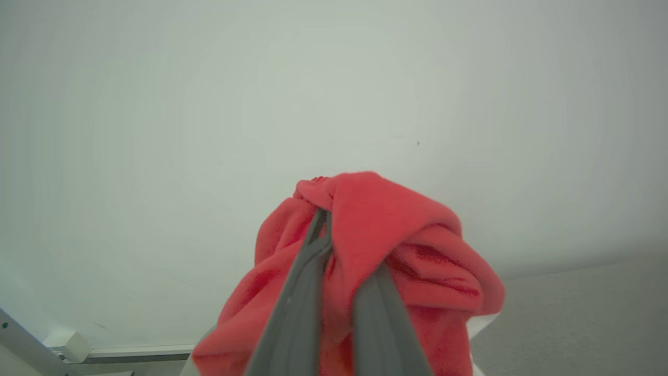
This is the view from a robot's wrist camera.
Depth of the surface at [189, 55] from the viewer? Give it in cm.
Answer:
37.9cm
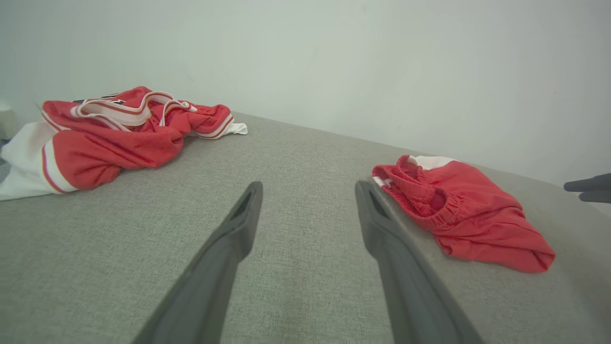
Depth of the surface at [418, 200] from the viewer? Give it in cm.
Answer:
26.3cm
